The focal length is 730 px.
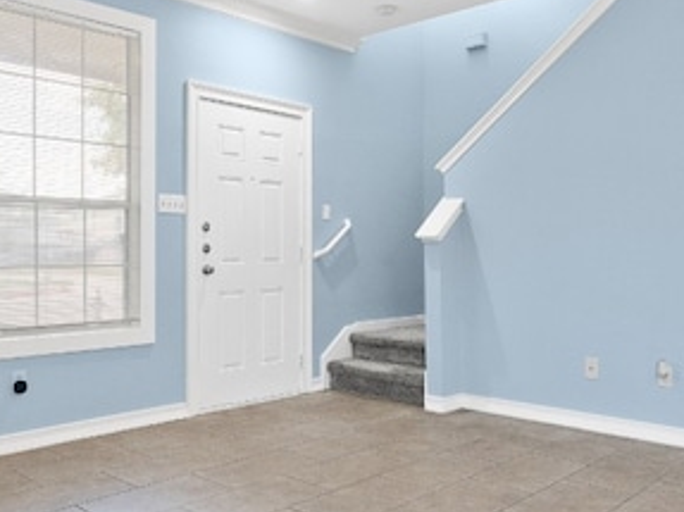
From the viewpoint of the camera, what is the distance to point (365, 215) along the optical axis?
5862mm

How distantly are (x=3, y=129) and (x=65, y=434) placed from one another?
5.50ft

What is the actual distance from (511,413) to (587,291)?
92cm

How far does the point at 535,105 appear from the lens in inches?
177

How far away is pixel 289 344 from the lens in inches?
207

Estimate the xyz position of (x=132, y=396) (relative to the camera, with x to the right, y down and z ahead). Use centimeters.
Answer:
(-124, 83, 430)

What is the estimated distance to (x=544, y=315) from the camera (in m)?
4.48

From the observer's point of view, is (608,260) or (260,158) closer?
(608,260)

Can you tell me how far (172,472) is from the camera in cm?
346

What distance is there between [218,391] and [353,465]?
1472 mm

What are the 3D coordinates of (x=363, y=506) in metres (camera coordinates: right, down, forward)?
(0.09, 1.04, 3.05)

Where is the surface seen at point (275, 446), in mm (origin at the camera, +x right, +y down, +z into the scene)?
(-362, 1024, 3933)

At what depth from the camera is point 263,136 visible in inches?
199

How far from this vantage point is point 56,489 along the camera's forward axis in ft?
10.6

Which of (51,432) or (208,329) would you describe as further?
(208,329)

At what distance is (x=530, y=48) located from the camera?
19.4 ft

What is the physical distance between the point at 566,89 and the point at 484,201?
847 millimetres

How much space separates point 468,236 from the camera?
479cm

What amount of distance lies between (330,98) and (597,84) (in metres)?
2.06

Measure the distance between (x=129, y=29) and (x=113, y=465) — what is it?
2.47 m

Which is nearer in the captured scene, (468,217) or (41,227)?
(41,227)
